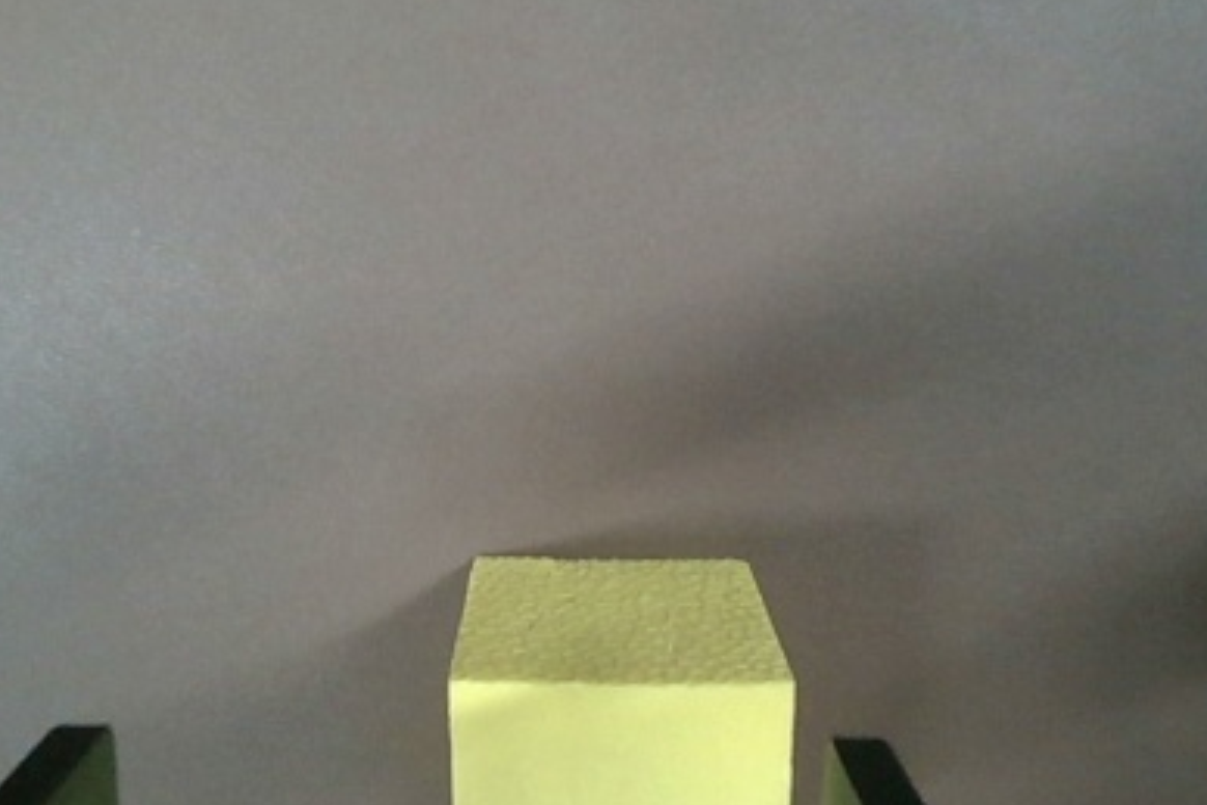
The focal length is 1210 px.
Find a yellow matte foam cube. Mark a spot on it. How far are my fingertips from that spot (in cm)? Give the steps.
Where the fingertips would meet: at (472, 801), depth ≈ 16.4 cm
Yellow matte foam cube: at (617, 688), depth ≈ 20.7 cm
Forward = object depth - fingertip depth = 20.7 - 16.4 = 4.3 cm
Right of the fingertips ≈ 2.2 cm
Down from the fingertips ≈ -0.3 cm
Distance = √(forward² + right² + down²) = √(4.3² + 2.2² + (-0.3)²) = 4.8 cm
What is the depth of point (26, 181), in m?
0.25
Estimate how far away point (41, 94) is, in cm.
25.1
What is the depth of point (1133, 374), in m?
0.26
